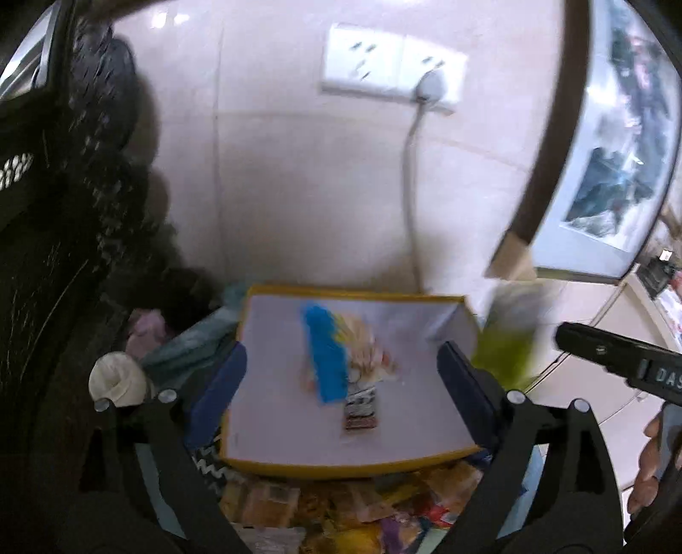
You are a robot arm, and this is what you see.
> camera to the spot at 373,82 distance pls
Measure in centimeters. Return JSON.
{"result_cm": 24.7}
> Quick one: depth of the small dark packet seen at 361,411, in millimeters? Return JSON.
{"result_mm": 318}
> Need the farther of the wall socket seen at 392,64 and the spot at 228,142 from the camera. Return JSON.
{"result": "spot at 228,142"}
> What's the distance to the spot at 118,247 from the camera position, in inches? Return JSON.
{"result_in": 10.9}
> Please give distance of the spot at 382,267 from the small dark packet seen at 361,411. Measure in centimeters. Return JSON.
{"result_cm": 23.1}
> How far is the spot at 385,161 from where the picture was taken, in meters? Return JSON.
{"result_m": 0.318}
